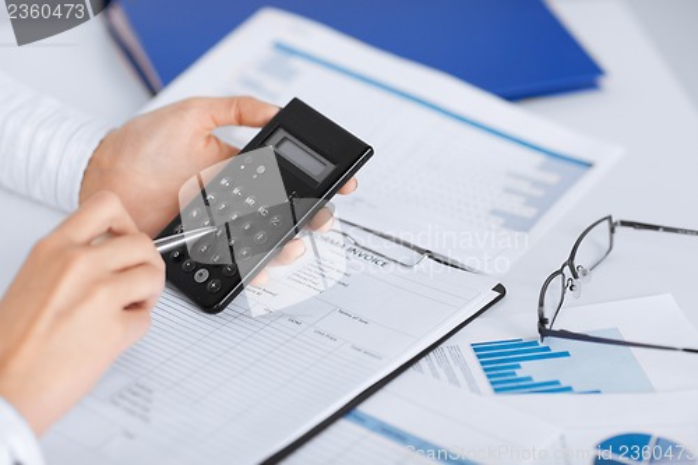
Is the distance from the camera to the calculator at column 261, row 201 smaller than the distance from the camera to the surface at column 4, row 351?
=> No
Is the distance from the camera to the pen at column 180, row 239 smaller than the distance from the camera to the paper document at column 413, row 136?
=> Yes
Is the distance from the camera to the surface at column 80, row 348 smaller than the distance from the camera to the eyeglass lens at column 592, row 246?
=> Yes
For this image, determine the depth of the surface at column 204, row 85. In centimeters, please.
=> About 94.7 centimeters.
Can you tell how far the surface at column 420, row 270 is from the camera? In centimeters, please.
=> Depth: 78.0 centimeters.
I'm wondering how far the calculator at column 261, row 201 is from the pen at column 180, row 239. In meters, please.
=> Roughly 0.051 meters.
